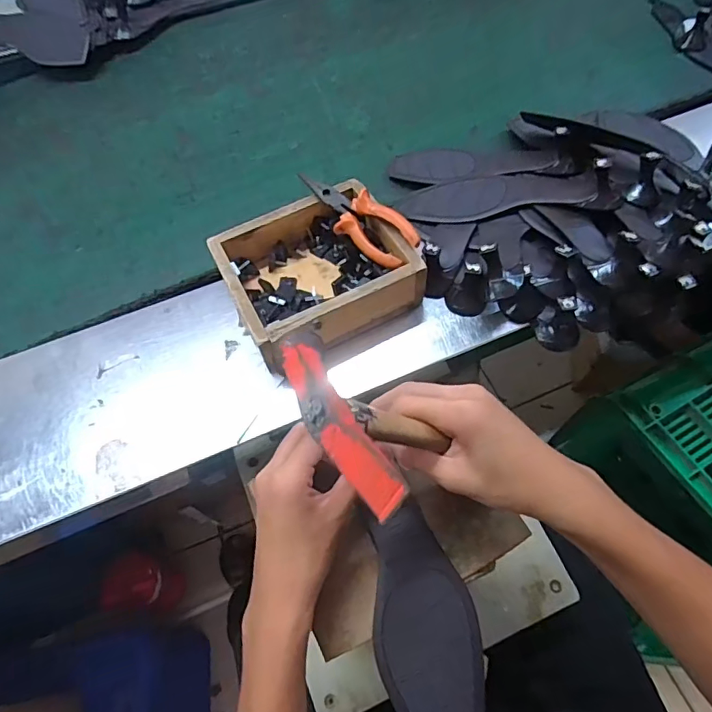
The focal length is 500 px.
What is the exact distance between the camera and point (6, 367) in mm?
513

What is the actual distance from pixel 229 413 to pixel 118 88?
60.8 centimetres

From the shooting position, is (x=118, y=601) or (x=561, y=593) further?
(x=118, y=601)

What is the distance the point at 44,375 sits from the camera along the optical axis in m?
0.507

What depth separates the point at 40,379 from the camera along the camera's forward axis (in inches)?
19.91

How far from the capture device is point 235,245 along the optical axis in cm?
52.2

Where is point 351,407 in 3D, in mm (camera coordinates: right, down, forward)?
(-2, 30, 290)

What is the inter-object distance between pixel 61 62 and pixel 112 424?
645 mm

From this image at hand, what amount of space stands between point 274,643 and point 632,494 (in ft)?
2.503

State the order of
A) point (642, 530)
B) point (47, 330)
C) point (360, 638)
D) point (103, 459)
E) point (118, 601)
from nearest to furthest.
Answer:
point (642, 530), point (360, 638), point (103, 459), point (47, 330), point (118, 601)

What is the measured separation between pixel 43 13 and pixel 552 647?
3.785ft

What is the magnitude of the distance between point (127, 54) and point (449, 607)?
3.033 feet

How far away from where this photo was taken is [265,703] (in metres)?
0.315

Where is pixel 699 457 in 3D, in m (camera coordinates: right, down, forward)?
(0.461, 0.137, 0.666)

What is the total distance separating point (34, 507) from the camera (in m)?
0.451

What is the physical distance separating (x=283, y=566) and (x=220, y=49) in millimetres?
809

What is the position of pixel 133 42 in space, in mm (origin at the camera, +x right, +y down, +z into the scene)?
(-365, -515, 815)

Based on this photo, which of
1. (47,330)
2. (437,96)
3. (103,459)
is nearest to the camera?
(103,459)

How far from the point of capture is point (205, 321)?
535 mm

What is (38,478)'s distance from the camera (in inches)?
18.28

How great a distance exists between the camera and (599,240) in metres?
0.518

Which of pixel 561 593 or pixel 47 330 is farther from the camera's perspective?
pixel 47 330
